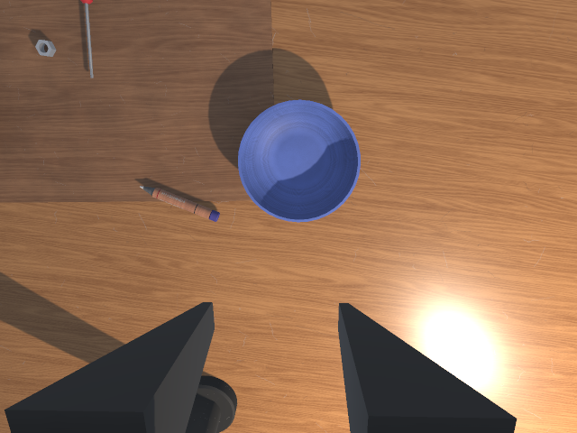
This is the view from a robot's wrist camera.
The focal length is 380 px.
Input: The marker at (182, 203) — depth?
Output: Approx. 0.468 meters.
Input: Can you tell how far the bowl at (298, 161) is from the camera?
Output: Approx. 0.454 meters.
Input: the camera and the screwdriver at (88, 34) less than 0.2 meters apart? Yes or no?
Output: No.
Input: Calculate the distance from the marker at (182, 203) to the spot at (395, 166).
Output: Approx. 0.261 meters.
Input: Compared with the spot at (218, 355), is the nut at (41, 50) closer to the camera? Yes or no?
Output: Yes.
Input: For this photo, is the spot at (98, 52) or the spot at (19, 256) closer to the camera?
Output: The spot at (98, 52).
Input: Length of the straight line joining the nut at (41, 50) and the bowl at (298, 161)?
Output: Approx. 0.313 meters.
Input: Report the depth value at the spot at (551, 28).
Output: Approx. 0.407 meters.
